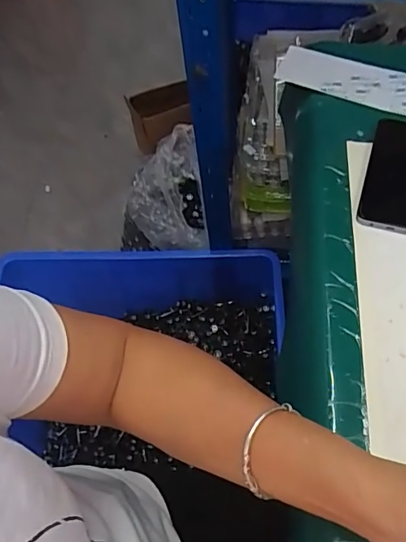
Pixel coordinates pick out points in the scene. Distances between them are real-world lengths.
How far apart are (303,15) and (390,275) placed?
1.34 m

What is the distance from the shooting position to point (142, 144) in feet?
5.29

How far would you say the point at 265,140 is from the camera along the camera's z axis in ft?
2.82

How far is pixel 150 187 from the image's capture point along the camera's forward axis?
4.234 feet

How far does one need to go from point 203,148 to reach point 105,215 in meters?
0.77

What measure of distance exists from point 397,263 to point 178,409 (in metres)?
0.26

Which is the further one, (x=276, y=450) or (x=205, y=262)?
(x=205, y=262)

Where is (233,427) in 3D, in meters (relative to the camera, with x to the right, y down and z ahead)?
(0.021, 0.107, 0.310)

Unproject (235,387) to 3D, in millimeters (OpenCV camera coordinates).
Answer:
(24, 82, 322)

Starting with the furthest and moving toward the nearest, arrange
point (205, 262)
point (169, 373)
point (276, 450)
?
point (205, 262)
point (169, 373)
point (276, 450)

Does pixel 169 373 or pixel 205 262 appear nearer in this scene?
pixel 169 373

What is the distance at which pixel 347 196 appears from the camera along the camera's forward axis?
0.51 meters

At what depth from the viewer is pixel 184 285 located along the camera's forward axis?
111.9 cm

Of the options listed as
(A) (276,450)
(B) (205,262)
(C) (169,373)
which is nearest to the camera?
(A) (276,450)

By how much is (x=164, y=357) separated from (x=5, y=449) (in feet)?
0.40

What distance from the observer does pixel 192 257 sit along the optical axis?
41.16 inches

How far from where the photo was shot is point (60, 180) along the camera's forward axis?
1.71 metres

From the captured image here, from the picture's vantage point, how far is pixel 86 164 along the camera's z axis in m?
1.75

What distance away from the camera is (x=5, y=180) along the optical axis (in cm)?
179.1

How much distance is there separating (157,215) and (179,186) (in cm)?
14.7

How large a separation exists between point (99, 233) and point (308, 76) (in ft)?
3.44

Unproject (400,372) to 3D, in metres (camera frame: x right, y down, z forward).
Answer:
(0.173, 0.090, 0.384)
